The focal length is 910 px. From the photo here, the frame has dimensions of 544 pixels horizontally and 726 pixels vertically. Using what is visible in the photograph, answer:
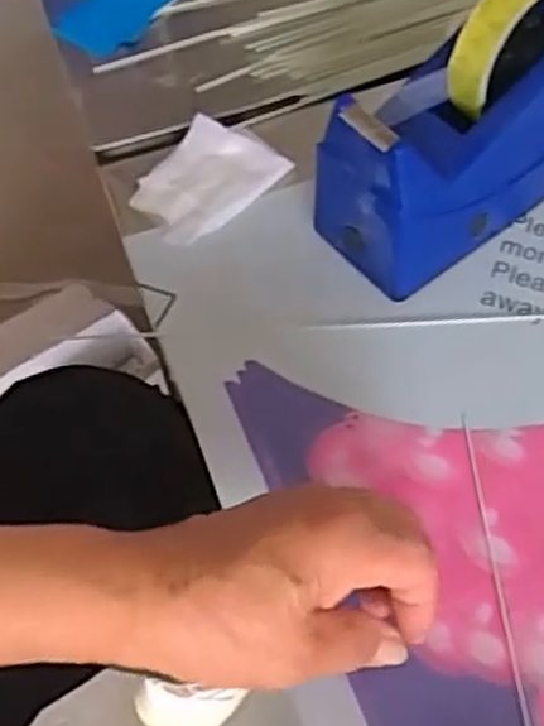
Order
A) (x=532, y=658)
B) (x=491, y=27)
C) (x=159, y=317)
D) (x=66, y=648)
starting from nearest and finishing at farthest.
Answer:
1. (x=66, y=648)
2. (x=532, y=658)
3. (x=491, y=27)
4. (x=159, y=317)

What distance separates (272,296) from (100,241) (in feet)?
1.815

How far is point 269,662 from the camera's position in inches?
12.26

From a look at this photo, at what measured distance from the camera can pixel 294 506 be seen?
1.080ft

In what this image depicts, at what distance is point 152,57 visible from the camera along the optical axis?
0.574 meters

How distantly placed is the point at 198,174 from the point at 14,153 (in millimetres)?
660

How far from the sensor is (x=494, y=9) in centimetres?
40.6

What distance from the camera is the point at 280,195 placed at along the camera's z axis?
509 millimetres

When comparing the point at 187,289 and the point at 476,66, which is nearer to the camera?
the point at 476,66

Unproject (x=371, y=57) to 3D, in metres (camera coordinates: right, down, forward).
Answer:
(0.063, -0.193, 0.561)

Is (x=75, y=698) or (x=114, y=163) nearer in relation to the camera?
(x=114, y=163)

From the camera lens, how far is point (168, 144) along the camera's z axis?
534mm

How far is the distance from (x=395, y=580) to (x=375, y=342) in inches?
6.14

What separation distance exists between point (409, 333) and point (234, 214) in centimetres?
12.0

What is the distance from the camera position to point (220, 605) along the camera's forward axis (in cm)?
30.3

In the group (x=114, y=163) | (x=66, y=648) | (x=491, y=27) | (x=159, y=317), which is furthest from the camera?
(x=114, y=163)

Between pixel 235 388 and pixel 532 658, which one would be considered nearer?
pixel 532 658

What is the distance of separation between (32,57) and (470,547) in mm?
961

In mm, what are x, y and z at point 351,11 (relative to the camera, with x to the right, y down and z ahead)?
(52, -230, 580)

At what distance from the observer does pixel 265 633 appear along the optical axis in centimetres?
30.9

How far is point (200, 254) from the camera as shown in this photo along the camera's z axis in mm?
487

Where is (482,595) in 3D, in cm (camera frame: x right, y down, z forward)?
(9.0, 9.9, 38.5)

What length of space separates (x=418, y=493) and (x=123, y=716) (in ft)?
1.610
